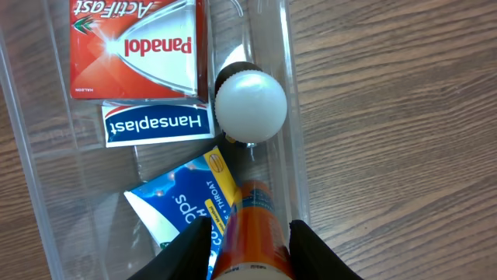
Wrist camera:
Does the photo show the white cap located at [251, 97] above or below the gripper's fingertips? above
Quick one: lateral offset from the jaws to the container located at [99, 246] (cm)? 13.8 to the left
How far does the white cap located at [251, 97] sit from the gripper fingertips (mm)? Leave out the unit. 51
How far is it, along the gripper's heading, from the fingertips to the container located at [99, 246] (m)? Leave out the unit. 0.093
